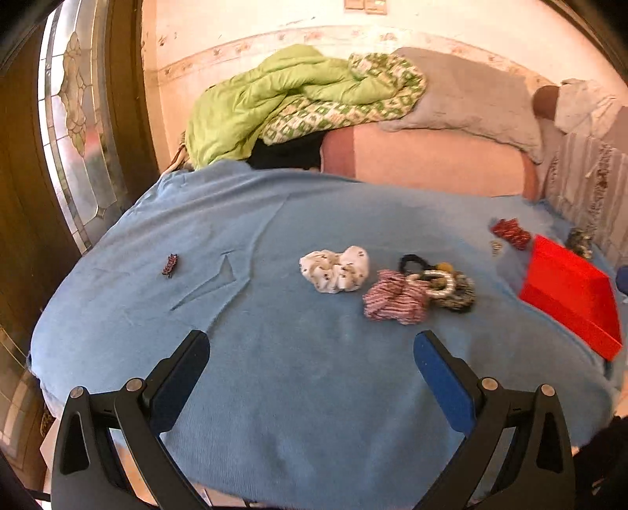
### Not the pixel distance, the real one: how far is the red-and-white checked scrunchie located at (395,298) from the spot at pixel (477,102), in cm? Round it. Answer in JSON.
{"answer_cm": 78}

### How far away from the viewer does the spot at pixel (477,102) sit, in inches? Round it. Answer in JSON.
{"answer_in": 21}

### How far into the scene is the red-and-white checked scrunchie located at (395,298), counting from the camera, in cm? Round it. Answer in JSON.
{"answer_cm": 25}

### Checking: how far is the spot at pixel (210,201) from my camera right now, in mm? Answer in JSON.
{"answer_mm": 521}

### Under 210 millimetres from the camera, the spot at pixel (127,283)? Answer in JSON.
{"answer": false}

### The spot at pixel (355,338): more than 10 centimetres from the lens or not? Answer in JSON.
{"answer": true}

